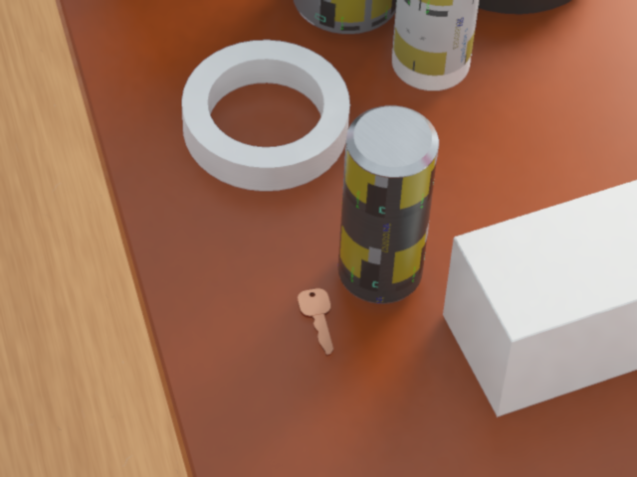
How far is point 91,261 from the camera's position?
2.394 meters

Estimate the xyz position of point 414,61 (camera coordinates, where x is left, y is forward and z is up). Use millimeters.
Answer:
(-64, 1337, 118)

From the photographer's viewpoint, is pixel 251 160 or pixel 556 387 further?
pixel 251 160

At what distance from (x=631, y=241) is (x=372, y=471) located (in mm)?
202

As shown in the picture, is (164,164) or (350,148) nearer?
(350,148)

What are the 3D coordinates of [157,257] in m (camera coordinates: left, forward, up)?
(0.101, 1.265, -0.012)

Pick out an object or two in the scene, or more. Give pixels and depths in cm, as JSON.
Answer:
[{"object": "can", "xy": [386, 203], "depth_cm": 116.3}]

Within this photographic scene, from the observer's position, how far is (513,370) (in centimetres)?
116.4

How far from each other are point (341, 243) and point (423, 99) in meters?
0.166

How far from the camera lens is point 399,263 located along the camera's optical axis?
1.213 meters

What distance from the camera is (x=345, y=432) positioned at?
1.193 m

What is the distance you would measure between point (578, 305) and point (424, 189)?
11.1 centimetres

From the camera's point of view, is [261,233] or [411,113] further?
[261,233]

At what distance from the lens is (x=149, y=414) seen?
7.446 ft

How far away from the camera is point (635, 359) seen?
1.214 m

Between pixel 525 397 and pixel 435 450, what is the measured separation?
2.45 inches

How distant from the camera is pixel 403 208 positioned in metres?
1.168

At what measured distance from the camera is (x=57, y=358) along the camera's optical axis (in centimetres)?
231.1
